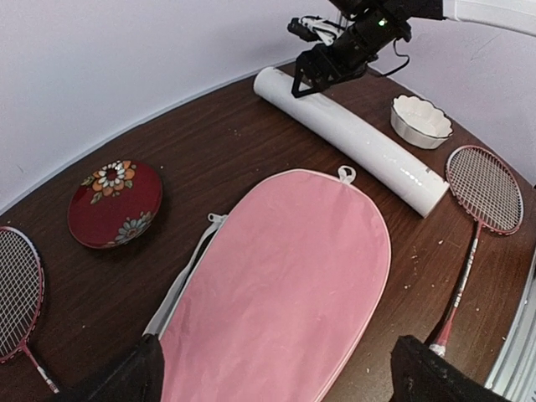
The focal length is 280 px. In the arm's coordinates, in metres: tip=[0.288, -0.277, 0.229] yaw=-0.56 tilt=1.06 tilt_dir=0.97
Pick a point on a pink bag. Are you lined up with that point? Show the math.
Pink bag: pixel (265, 322)
Going straight down, the gripper lands at: (264, 378)
Gap right in the image ≈ -0.001 m
Gap up in the image ≈ 0.063 m
Image right, in the arm's axes = (cos(yaw), sin(yaw)) = (cos(-0.56), sin(-0.56)) = (0.847, -0.531)
Image up, in the arm's axes = (-sin(yaw), cos(yaw)) = (0.531, 0.847)
Move = gap right × image right + gap up × image up = -0.001 × (0.847, -0.531) + 0.063 × (0.531, 0.847) = (0.033, 0.054) m
New position = tip + move = (0.288, -0.277) + (0.033, 0.054) = (0.321, -0.223) m
Length of the move = √(0.033² + 0.054²) = 0.063 m
Lined up (within 0.02 m)? 0.063 ≥ 0.02, so no
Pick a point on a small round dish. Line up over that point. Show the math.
Small round dish: pixel (114, 205)
Going straight down, the gripper lands at: (264, 378)
Gap right in the image ≈ -0.227 m
Gap up in the image ≈ 0.210 m
Image right, in the arm's axes = (cos(yaw), sin(yaw)) = (cos(-0.56), sin(-0.56)) = (0.847, -0.531)
Image up, in the arm's axes = (-sin(yaw), cos(yaw)) = (0.531, 0.847)
Move = gap right × image right + gap up × image up = -0.227 × (0.847, -0.531) + 0.210 × (0.531, 0.847) = (-0.081, 0.298) m
New position = tip + move = (0.288, -0.277) + (-0.081, 0.298) = (0.207, 0.021) m
Length of the move = √((-0.081)² + 0.298²) = 0.309 m
Lined up before moving (within 0.02 m)? 0.309 ≥ 0.02, so no
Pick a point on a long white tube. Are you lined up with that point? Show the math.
Long white tube: pixel (414, 182)
Going straight down, the gripper lands at: (264, 378)
Gap right in the image ≈ 0.208 m
Gap up in the image ≈ 0.244 m
Image right, in the arm's axes = (cos(yaw), sin(yaw)) = (cos(-0.56), sin(-0.56)) = (0.847, -0.531)
Image up, in the arm's axes = (-sin(yaw), cos(yaw)) = (0.531, 0.847)
Move = gap right × image right + gap up × image up = 0.208 × (0.847, -0.531) + 0.244 × (0.531, 0.847) = (0.306, 0.096) m
New position = tip + move = (0.288, -0.277) + (0.306, 0.096) = (0.594, -0.181) m
Length of the move = √(0.306² + 0.096²) = 0.321 m
Lined up (within 0.02 m)? 0.321 ≥ 0.02, so no
